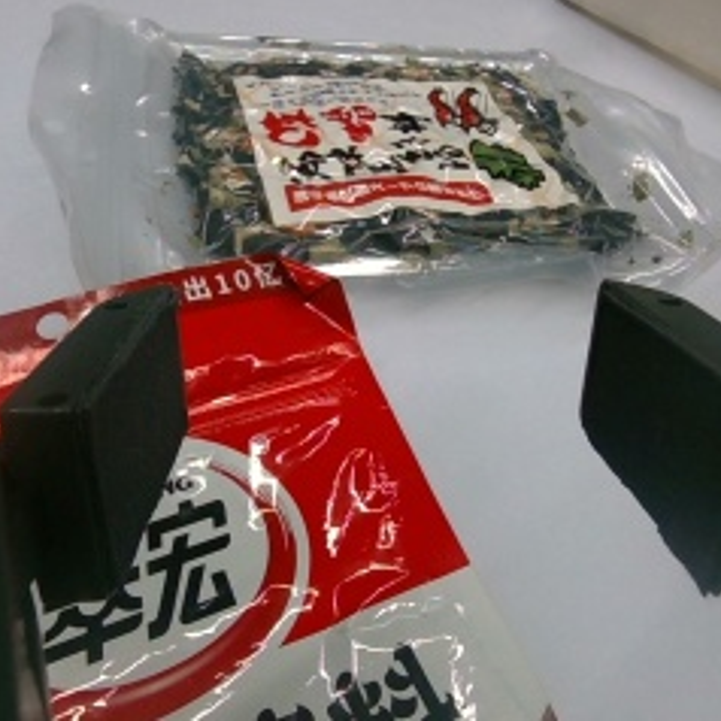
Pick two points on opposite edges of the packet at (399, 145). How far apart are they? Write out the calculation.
Real size ≈ 26.8 cm
Endpoints: (40, 145), (686, 145)
Size in pixels = 686 − 40 = 646 px
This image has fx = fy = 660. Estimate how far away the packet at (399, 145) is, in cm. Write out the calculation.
Distance = focal length × real size / size in pixels = 660 × 26.8 / 646 = 27.4 cm
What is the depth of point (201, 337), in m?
0.176
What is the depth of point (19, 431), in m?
0.073
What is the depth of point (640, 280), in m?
0.243
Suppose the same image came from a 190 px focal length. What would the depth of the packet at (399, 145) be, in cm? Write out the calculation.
Distance = focal length × real size / size in pixels = 190 × 26.8 / 646 = 7.9 cm
